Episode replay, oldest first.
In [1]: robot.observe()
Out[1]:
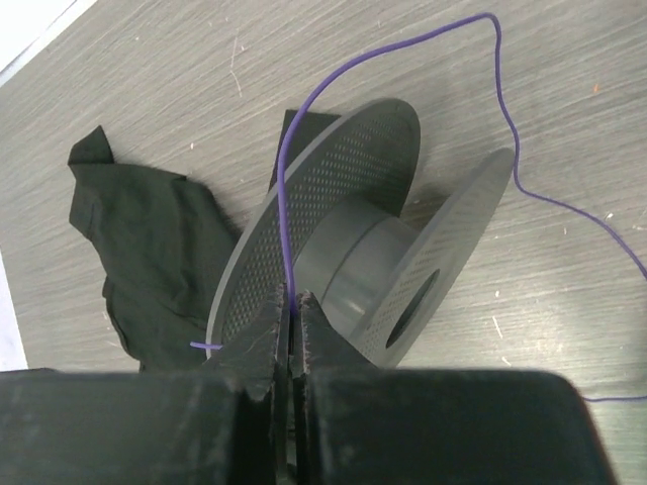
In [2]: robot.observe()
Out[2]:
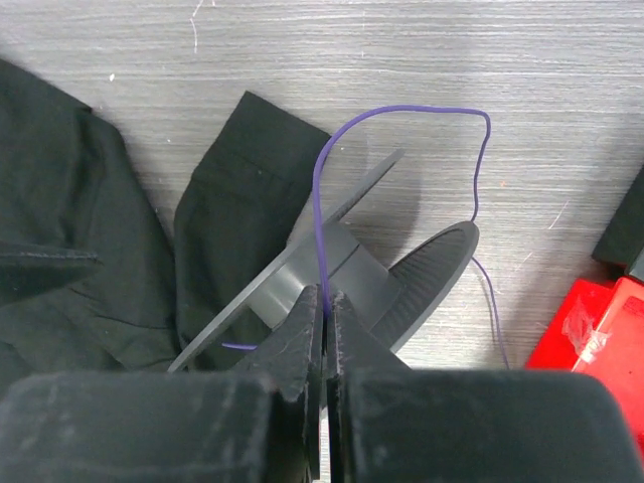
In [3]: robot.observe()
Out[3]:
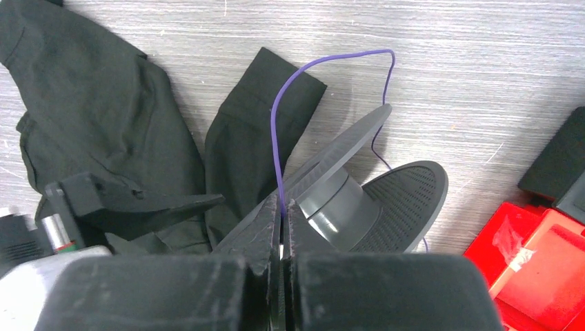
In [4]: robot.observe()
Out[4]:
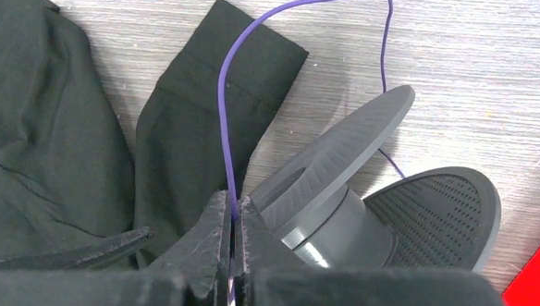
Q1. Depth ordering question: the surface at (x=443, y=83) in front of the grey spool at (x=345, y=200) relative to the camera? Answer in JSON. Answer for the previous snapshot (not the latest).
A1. {"answer": false}

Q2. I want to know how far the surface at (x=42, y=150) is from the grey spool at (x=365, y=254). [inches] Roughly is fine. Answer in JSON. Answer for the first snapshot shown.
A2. {"answer_in": 22}

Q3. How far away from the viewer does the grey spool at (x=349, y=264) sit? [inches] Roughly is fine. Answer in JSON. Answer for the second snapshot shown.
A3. {"answer_in": 10}

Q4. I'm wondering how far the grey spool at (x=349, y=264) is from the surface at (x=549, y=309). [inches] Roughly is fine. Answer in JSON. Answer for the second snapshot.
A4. {"answer_in": 9}

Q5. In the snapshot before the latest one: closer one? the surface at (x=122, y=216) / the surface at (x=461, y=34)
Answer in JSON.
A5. {"answer": "surface at (x=122, y=216)"}

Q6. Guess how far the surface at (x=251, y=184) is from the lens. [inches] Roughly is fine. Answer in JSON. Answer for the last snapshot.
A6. {"answer_in": 14}

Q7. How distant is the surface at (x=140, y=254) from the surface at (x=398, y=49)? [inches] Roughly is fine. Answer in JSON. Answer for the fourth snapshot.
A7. {"answer_in": 10}

